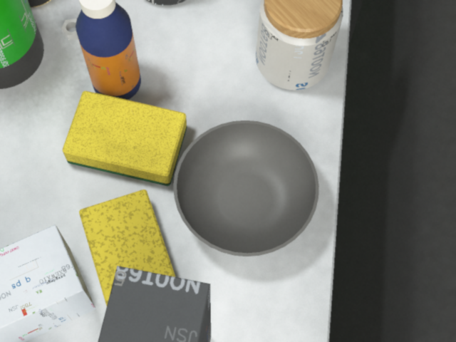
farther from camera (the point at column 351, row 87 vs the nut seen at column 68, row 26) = the point at column 351, row 87
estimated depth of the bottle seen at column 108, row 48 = 69.3 cm
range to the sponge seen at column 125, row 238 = 71.1 cm
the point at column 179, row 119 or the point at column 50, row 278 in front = the point at column 50, row 278
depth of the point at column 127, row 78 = 75.6 cm
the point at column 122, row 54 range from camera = 71.3 cm
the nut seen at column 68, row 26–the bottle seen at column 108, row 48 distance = 14.5 cm
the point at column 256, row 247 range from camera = 71.7 cm
